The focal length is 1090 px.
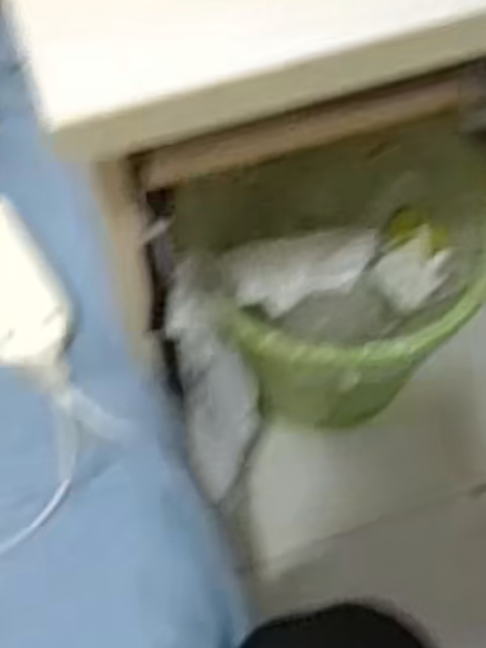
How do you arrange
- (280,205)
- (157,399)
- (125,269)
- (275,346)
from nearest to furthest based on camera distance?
(125,269), (157,399), (275,346), (280,205)

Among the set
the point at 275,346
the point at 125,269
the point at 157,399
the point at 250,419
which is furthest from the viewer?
the point at 275,346

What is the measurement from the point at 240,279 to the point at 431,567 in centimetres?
33.2

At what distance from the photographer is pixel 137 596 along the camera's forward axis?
0.56 m

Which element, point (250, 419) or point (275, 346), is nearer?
point (250, 419)

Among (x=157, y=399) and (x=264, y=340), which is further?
(x=264, y=340)

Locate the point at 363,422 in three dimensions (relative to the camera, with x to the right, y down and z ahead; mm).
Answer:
(117, 95, 1084)

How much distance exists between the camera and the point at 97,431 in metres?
0.61

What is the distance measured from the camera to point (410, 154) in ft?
3.35

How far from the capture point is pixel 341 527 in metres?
1.08

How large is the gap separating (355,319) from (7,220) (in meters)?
0.45

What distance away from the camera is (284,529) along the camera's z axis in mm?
1080

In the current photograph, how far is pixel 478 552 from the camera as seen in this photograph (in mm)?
1046

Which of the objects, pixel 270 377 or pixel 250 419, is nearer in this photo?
pixel 250 419

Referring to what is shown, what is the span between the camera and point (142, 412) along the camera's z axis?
24.03 inches

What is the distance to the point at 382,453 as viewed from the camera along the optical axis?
108.5cm

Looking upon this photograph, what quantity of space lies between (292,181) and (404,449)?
283mm

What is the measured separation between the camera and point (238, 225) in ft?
3.47

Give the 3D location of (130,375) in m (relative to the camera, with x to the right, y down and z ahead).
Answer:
(-0.064, 0.029, 0.619)

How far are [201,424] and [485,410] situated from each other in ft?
1.99

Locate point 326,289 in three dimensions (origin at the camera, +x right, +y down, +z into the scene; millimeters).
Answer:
(75, -32, 988)

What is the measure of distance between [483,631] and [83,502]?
1.888ft

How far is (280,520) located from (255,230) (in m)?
0.28
